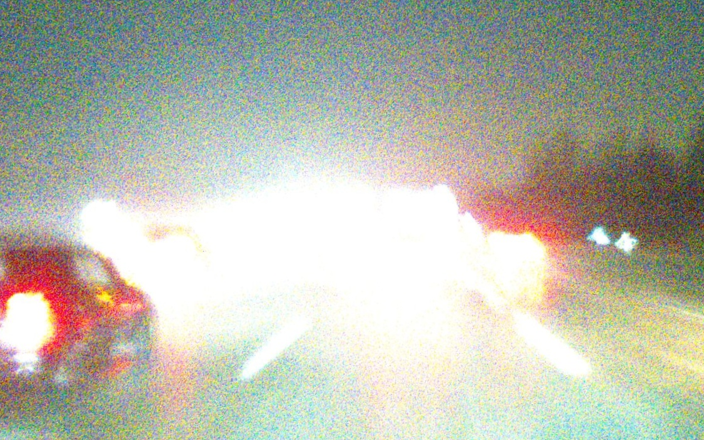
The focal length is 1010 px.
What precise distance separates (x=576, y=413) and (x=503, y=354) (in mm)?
3931

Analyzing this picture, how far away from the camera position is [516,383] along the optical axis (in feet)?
33.2

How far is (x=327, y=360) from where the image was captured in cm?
1231

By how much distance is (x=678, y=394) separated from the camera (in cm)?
930

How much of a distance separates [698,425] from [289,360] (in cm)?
551

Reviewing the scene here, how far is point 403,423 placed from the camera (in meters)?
8.19

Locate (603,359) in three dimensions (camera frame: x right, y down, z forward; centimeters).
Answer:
(308, 164, 1218)

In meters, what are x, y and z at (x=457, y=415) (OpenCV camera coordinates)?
(0.89, 1.57, 8.40)

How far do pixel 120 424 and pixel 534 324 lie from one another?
9842 mm

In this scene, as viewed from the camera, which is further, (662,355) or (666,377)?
(662,355)

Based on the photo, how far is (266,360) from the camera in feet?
39.8

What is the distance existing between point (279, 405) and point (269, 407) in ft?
0.30

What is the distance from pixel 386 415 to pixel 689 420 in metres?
2.51

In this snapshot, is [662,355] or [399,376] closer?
[399,376]

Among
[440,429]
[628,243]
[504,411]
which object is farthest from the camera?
[628,243]

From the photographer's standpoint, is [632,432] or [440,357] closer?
[632,432]

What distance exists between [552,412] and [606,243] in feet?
214

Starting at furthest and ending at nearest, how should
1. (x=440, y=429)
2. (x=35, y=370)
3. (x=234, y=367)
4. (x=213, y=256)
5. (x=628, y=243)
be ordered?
(x=628, y=243)
(x=213, y=256)
(x=234, y=367)
(x=440, y=429)
(x=35, y=370)

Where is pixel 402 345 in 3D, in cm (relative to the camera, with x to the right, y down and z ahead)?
(67, 157, 1325)

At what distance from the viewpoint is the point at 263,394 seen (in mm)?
9579

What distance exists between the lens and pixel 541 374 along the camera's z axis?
10.7 meters

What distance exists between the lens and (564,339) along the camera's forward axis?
14.2m

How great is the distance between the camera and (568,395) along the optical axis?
9310 millimetres
